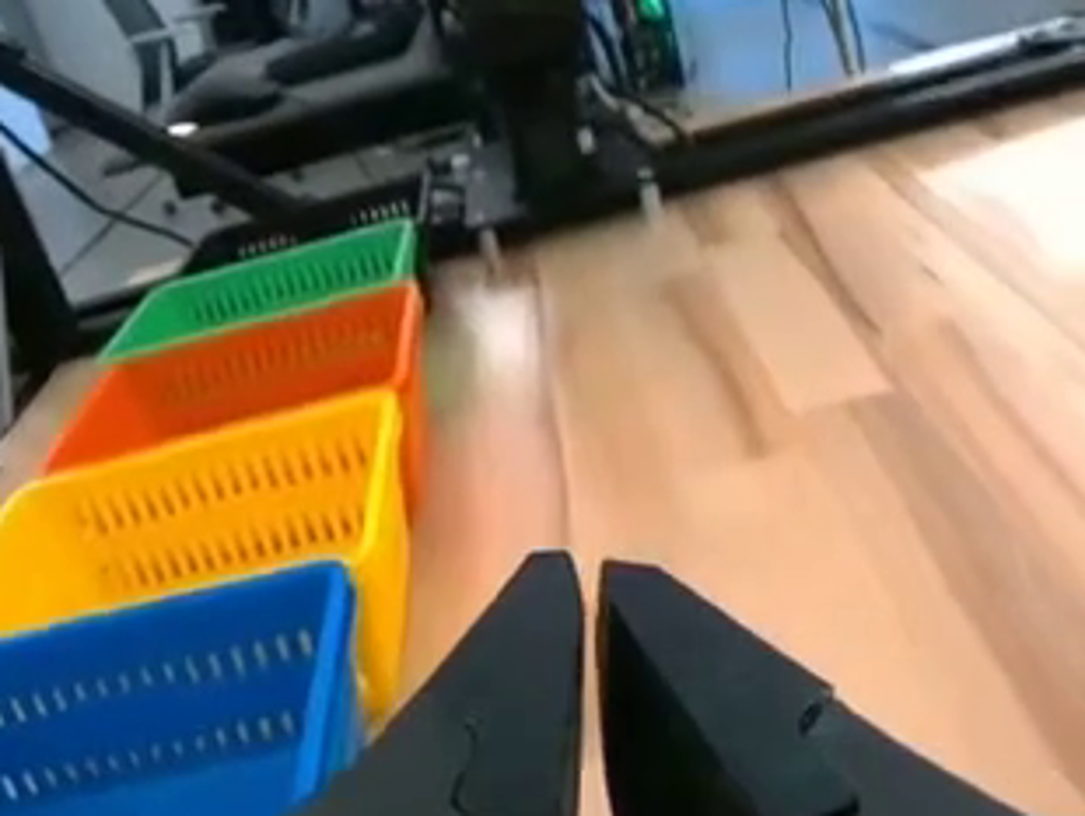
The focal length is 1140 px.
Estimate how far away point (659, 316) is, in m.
0.57
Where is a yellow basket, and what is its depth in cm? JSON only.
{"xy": [267, 495], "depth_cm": 42.7}
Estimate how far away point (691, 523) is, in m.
0.41
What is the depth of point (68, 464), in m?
0.45
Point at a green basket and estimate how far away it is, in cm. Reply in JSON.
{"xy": [253, 288], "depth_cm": 62.5}
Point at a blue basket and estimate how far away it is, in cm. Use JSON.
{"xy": [141, 723], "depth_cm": 32.9}
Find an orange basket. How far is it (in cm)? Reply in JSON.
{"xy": [260, 369], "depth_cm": 53.1}
